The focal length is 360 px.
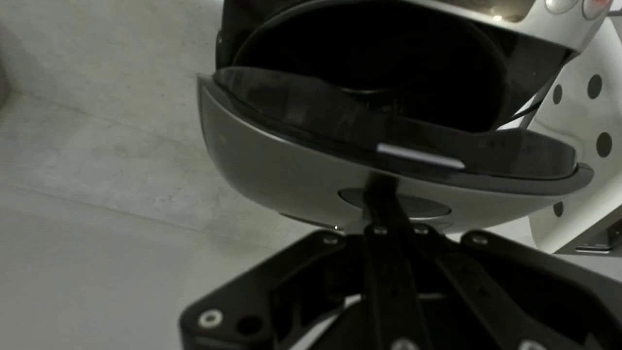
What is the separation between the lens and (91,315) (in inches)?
19.51

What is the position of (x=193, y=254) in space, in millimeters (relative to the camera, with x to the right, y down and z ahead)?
(-205, 134, 606)

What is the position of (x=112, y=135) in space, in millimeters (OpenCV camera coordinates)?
(-340, -68, 603)

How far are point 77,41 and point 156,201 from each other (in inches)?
10.31

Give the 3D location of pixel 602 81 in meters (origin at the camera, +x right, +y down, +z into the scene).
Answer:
(0.267, -0.088, 0.331)

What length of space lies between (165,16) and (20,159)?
333 mm

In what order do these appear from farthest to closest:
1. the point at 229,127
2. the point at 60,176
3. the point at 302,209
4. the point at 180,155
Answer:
the point at 180,155 > the point at 60,176 > the point at 302,209 > the point at 229,127

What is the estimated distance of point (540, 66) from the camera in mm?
208

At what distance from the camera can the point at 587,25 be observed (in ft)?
0.617

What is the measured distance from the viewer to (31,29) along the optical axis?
0.455 metres

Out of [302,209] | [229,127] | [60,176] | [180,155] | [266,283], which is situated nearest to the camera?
[266,283]

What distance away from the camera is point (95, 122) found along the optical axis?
1.965 feet

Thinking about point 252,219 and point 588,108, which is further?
point 252,219

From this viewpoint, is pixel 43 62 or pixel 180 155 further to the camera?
pixel 180 155

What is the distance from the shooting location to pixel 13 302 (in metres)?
0.463

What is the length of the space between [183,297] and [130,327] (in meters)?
0.082

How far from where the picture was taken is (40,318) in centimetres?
46.8

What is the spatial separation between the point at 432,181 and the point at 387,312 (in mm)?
82

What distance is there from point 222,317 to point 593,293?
3.77 inches

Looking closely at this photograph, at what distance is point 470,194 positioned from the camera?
6.06 inches

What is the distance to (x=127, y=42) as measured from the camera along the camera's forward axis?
0.454m
